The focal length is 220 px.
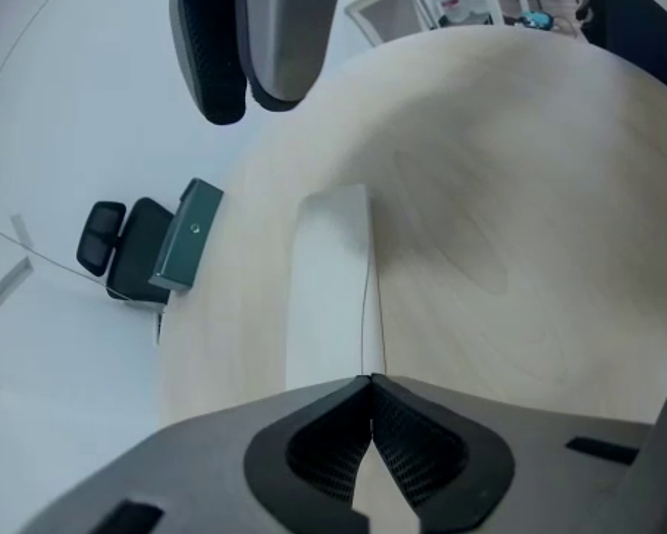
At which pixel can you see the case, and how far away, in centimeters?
(328, 287), 15.0 centimeters

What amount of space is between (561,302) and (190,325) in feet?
1.613

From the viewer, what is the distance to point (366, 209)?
6.00 inches

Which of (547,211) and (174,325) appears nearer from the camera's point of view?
(547,211)

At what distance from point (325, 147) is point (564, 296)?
26.7cm

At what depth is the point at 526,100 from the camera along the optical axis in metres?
0.102

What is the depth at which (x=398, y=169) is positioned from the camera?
0.159 metres

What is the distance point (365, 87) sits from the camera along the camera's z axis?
0.835 feet

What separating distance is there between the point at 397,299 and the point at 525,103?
16.8cm

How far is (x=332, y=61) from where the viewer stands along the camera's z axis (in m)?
0.426

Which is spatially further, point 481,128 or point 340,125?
point 340,125

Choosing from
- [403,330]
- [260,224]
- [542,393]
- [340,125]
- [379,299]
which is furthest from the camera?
[260,224]

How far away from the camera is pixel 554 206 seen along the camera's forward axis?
3.12 inches

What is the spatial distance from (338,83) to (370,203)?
0.319 meters

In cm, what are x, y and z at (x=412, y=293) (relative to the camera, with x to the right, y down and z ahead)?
(4.4, 1.5, 12.0)

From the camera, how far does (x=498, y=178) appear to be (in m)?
0.104

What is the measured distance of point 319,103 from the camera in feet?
1.104

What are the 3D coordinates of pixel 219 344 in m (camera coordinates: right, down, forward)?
(-0.147, 0.099, 0.266)
